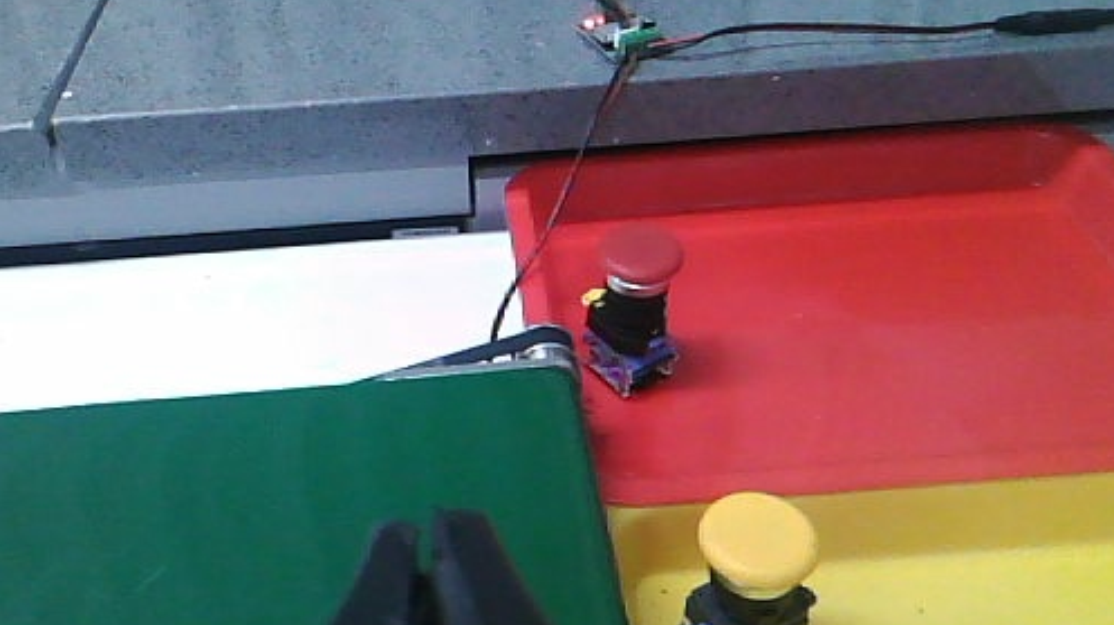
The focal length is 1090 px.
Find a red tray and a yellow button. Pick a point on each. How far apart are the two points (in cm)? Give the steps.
Red tray: at (906, 308), depth ≈ 54.9 cm
Yellow button: at (756, 540), depth ≈ 35.7 cm
Gap across the image ≈ 15.1 cm
Depth gap = 54.9 - 35.7 = 19.2 cm
Straight-line distance = √(gap across the image² + depth gap²) = √(15.1² + 19.2²) = 24.4 cm
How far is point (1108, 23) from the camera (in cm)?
56.3
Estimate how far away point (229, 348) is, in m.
0.569
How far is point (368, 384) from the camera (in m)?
0.438
